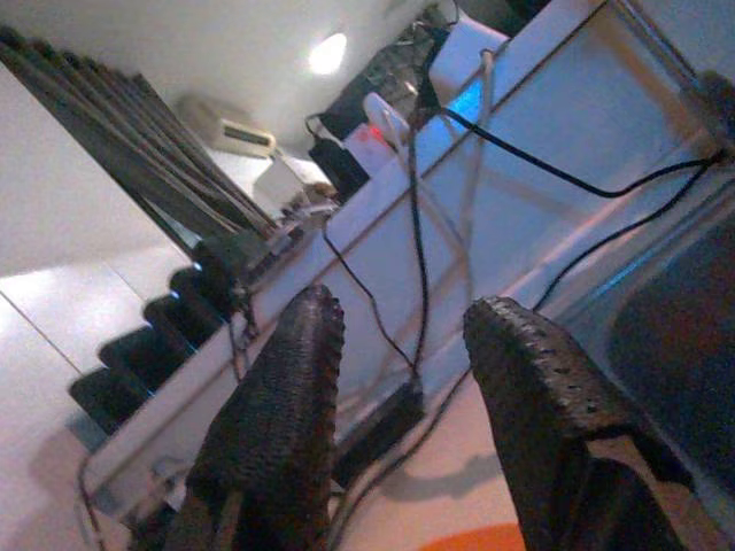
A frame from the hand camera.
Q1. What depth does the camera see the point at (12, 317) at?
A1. About 0.787 m

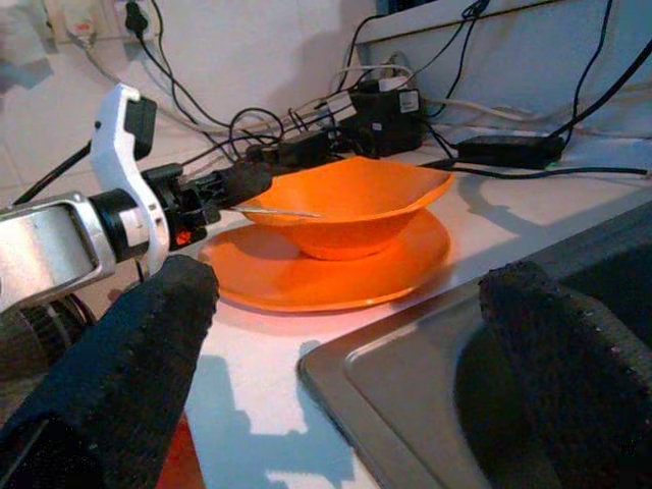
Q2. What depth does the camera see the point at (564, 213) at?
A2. About 0.411 m

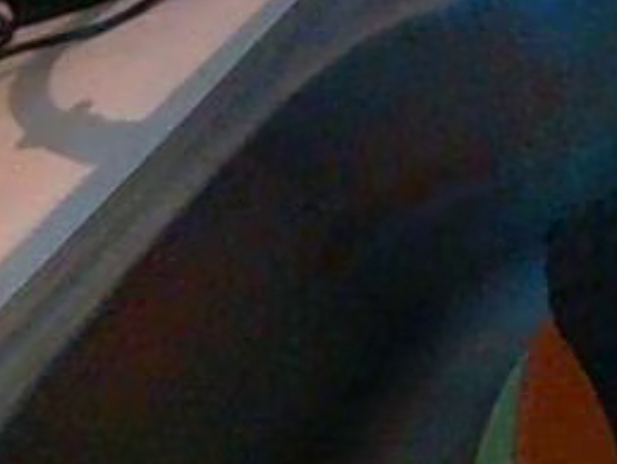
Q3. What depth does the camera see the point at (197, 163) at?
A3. About 0.377 m

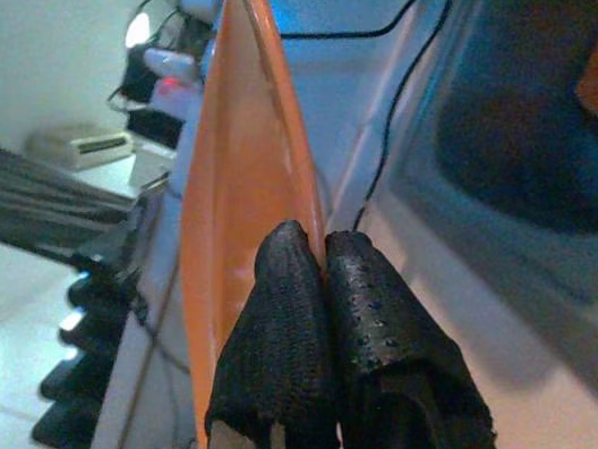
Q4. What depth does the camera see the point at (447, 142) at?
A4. About 0.427 m

